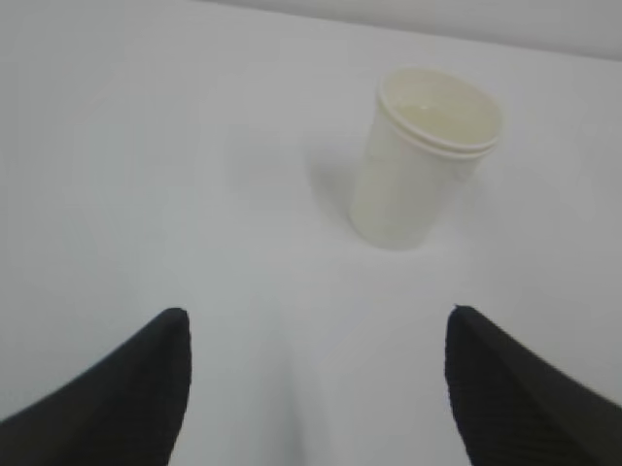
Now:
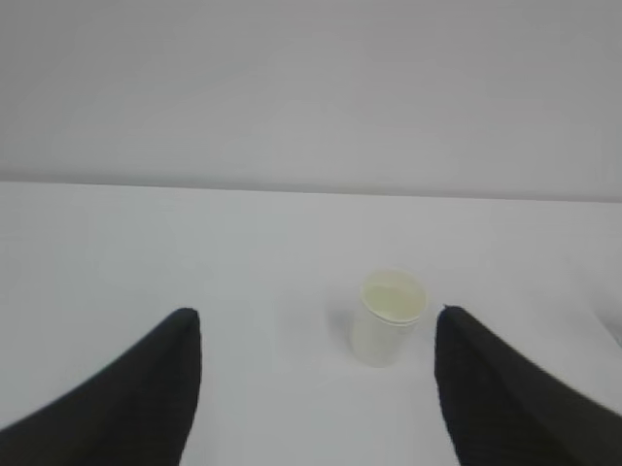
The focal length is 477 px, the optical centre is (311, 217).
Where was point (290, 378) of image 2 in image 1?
[245, 259]
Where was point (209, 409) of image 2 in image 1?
[79, 312]
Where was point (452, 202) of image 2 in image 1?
[476, 45]
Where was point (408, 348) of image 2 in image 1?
[443, 219]
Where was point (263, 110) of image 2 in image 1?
out of view
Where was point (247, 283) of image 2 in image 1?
[170, 117]
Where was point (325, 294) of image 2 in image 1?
[303, 140]
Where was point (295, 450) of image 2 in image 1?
[256, 388]
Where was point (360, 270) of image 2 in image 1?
[356, 112]
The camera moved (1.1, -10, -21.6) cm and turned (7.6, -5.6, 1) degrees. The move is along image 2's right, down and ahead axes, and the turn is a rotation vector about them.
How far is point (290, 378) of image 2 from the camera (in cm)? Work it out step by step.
Match in image 1: (245, 259)
Lens distortion: small
Without the rotation = (245, 259) rotated by (-7.6, 5.6, -1) degrees = (293, 324)
Parallax in y = 324 - 378 = -54 px
Pixels from centre = 324 - 217 = 107 px
Depth = (focal length * move down - pixels from centre * move ahead) / parallax = (477 * (-10) - 107 * (-21.6)) / (-54) = (-4770 - (-2311.2)) / (-54) = -2458.8 / (-54) = 45.5 cm
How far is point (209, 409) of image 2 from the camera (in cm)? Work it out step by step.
Match in image 1: (79, 312)
Lens distortion: small
Without the rotation = (79, 312) rotated by (-7.6, 5.6, -1) degrees = (129, 378)
Parallax in x = 129 - 209 = -80 px
Pixels from centre = 129 - 311 = -182 px
Depth = (focal length * move right - pixels from centre * move ahead) / parallax = (477 * 1.1 - (-182) * (-21.6)) / (-80) = (524.7 - 3931.2) / (-80) = -3406.5 / (-80) = 42.6 cm
